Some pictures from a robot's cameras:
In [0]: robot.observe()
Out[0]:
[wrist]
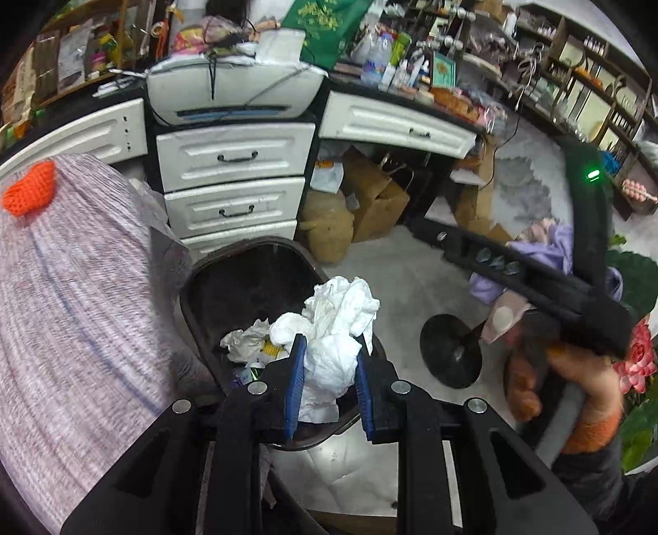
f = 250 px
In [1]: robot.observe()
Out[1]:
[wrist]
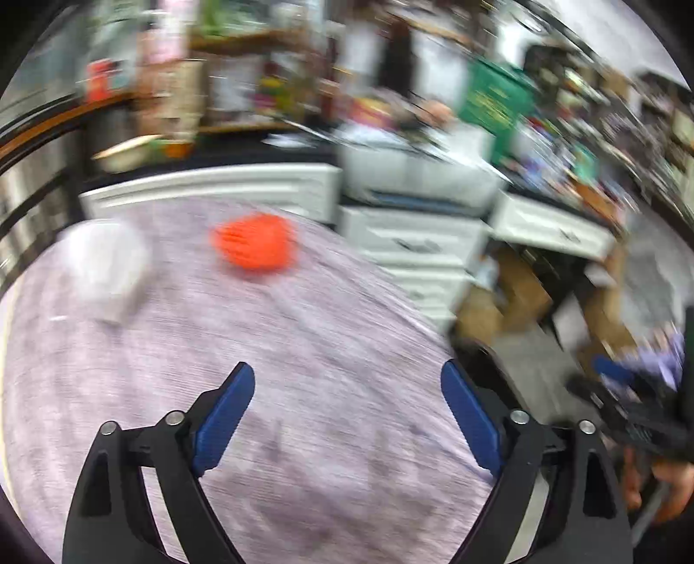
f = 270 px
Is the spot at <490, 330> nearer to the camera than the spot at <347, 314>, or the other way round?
spot at <347, 314>

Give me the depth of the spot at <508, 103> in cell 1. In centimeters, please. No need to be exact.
51

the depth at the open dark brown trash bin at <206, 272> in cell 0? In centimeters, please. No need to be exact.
35

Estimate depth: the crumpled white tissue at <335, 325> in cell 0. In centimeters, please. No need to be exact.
13

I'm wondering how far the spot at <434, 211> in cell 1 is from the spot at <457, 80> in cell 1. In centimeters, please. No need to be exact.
62

